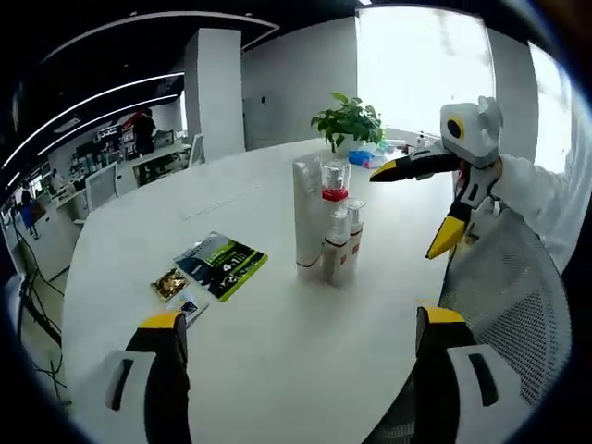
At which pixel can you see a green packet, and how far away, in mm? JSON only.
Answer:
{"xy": [228, 264], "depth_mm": 326}

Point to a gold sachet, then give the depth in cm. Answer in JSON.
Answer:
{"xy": [169, 283], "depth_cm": 27.8}

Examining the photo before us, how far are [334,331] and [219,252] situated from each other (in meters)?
0.252

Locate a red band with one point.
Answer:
[334, 196]

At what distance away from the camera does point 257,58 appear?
2617 millimetres

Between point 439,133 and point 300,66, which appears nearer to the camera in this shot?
point 439,133

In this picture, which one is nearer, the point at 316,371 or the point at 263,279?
the point at 316,371

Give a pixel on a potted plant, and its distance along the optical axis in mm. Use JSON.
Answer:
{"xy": [347, 116], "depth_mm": 871}

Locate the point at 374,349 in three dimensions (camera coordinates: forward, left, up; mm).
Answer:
(193, -93, -158)

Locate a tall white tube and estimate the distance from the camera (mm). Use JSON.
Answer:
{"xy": [306, 215], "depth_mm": 233}

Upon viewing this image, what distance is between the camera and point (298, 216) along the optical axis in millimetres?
235

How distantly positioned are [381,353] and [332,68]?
9.719 ft

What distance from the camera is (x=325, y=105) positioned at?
2.398m

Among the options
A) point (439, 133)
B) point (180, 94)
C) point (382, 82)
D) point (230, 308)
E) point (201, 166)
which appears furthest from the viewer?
point (180, 94)

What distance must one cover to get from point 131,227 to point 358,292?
631mm

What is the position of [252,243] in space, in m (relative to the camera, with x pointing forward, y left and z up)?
(0.381, 0.095, -0.043)

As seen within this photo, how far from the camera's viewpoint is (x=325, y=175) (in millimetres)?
259

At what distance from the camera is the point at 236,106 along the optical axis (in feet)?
8.305

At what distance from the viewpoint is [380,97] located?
1.936 m

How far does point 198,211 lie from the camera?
50.4cm

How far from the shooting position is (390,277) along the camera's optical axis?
0.970 ft

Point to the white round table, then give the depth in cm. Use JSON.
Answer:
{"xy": [185, 213], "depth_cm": 49.4}

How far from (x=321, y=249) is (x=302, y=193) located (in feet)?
0.303
